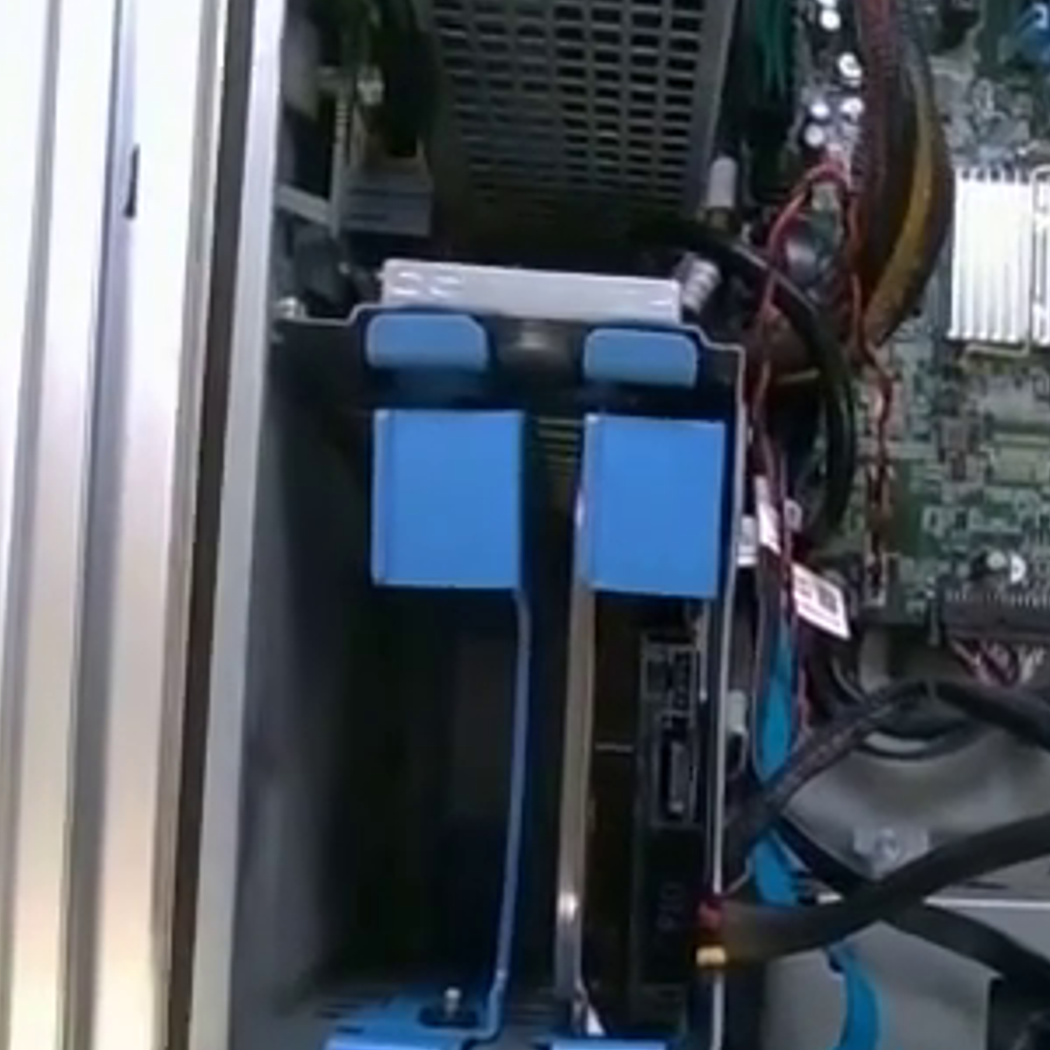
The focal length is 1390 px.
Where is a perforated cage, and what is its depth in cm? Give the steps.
Position in the image: (582, 26)
Edge pixels: (434, 60), (723, 82)
Size in pixels = sqrt((723 - 434)^2 + (82 - 60)^2) = 290 px
Real size ≈ 5.1 cm
Depth = focal length * real size / size in pixels = 1390 * 5.1 / 290 = 24.4 cm
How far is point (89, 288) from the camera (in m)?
0.350
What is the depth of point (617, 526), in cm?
20.3
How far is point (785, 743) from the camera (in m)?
0.273
